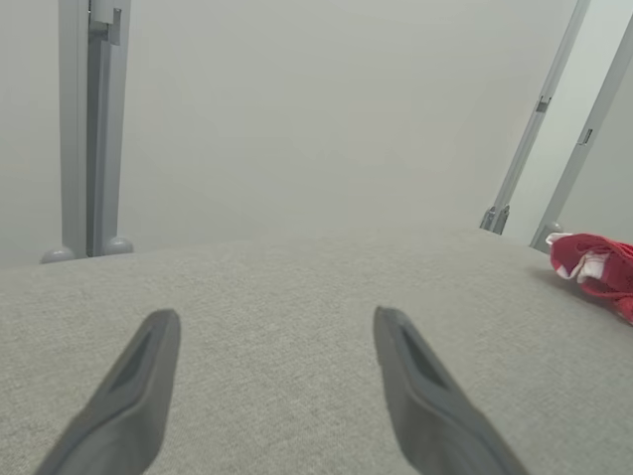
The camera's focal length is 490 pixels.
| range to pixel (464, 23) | 34 inches. |
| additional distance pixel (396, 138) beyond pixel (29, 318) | 26 inches. |
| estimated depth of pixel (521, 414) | 9 inches. |
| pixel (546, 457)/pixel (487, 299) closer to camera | Pixel (546, 457). |
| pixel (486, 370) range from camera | 10 inches. |
